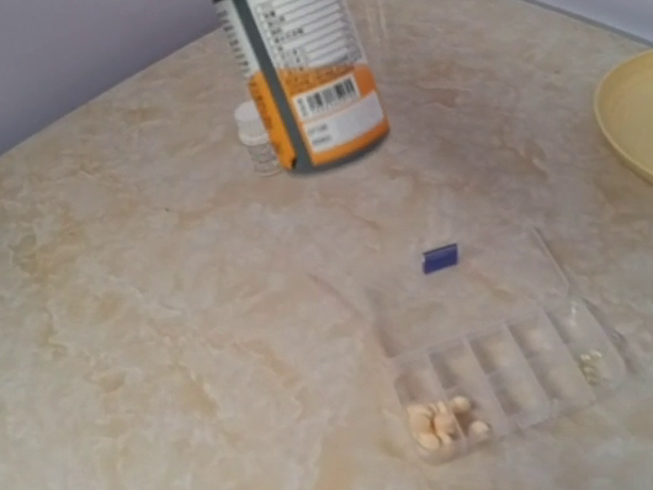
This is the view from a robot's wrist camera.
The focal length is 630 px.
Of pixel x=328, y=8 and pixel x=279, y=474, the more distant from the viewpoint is pixel x=279, y=474.
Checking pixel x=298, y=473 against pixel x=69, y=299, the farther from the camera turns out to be pixel x=69, y=299.
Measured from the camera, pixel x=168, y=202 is 53.7 centimeters away.
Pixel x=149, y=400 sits 40.0 centimeters from the camera.
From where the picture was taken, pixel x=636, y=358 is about 34.9 centimeters away.
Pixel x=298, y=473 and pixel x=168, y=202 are 28.1 centimeters apart.
